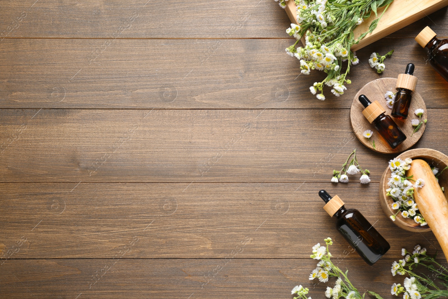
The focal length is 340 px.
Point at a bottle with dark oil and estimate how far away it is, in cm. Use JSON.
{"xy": [356, 229], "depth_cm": 39.7}
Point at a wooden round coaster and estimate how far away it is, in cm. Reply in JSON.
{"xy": [403, 124], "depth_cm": 41.4}
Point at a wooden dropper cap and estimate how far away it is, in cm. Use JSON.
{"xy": [371, 108], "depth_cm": 39.7}
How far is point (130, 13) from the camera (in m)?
0.435
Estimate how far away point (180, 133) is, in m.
0.428
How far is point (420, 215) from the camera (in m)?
0.383
